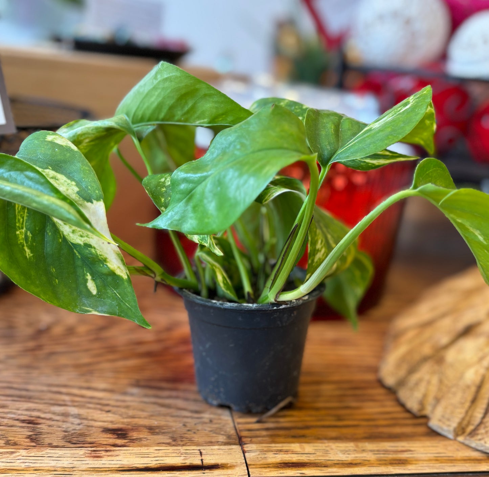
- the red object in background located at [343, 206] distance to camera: 739 millimetres
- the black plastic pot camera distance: 543 millimetres
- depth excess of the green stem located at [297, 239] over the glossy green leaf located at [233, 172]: 74 millimetres
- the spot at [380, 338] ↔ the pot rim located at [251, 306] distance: 265 millimetres
